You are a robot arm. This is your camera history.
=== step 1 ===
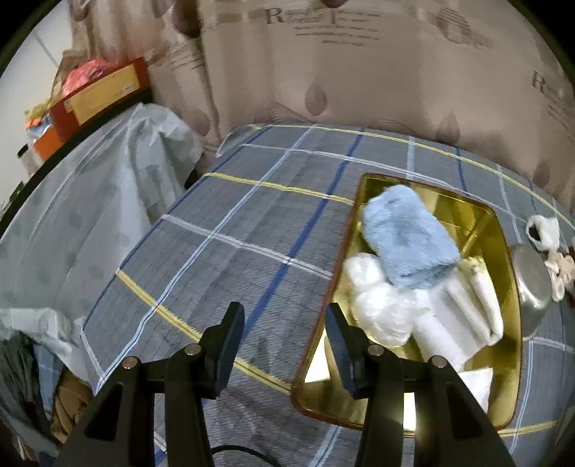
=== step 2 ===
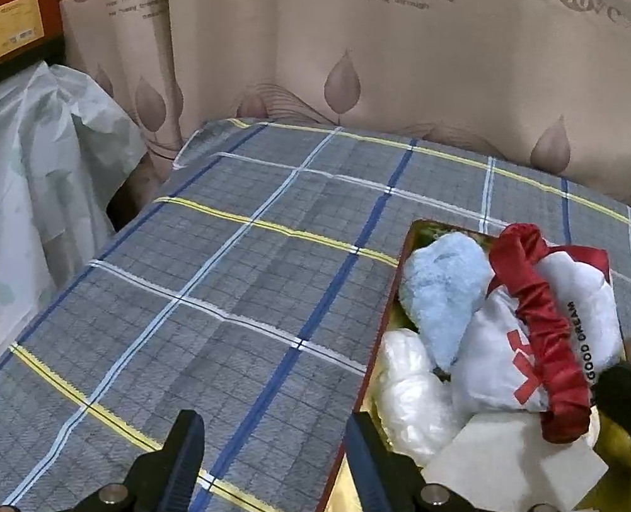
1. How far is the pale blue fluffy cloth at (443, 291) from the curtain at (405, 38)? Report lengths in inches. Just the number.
13.3
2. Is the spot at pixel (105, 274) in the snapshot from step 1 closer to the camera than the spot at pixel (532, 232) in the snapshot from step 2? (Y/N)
N
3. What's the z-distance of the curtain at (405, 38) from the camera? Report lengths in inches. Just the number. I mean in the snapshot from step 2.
16.3
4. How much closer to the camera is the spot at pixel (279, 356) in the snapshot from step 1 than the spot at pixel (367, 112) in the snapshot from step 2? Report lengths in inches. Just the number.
13.7
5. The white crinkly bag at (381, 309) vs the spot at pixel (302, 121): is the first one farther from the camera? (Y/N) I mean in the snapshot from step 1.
N
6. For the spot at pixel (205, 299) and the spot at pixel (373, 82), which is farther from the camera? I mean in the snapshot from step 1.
spot at pixel (373, 82)
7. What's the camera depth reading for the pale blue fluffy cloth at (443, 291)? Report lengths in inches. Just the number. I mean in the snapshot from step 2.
9.6
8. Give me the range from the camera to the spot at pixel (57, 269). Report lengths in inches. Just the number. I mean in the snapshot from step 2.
25.4
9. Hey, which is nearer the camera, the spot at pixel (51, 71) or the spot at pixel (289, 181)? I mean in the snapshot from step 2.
spot at pixel (289, 181)
